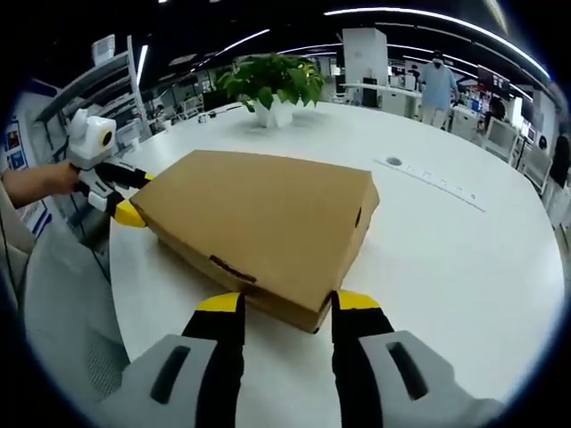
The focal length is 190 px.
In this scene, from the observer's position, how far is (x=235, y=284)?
121mm

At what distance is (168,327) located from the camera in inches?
6.17

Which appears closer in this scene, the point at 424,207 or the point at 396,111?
the point at 424,207

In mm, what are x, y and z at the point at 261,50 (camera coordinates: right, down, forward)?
(-842, -5501, 4664)

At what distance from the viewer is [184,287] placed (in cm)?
20.0

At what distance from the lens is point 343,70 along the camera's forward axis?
170.02 inches

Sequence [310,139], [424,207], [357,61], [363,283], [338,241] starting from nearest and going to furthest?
1. [338,241]
2. [363,283]
3. [424,207]
4. [310,139]
5. [357,61]

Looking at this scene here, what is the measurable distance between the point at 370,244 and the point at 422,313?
11.2 cm

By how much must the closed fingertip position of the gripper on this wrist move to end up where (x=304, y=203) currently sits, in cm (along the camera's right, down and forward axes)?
(0.3, -6.1, 2.1)

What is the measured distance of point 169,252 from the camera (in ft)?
0.810

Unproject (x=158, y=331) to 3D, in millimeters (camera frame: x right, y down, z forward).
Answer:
(-154, 145, 151)

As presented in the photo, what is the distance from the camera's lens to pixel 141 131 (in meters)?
1.537

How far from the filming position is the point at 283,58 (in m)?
0.460

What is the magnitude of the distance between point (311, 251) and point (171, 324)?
192 mm

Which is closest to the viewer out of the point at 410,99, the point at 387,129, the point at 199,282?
the point at 199,282

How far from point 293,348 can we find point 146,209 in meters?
0.216

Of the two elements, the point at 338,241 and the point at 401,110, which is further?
the point at 401,110

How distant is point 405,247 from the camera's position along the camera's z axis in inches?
8.18

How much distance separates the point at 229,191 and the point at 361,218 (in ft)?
0.398

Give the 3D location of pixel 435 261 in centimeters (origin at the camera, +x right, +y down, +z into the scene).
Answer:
(19.4, 6.7, 18.1)

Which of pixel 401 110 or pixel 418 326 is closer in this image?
pixel 418 326

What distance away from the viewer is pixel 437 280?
0.529 ft

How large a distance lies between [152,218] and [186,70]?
23.586ft

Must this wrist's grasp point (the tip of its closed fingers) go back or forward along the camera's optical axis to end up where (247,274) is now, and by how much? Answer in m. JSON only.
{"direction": "back", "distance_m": 0.022}

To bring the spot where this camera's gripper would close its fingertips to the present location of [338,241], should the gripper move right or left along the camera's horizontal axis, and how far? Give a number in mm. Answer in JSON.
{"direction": "right", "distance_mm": 23}

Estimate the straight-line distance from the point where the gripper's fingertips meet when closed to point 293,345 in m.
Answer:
0.074
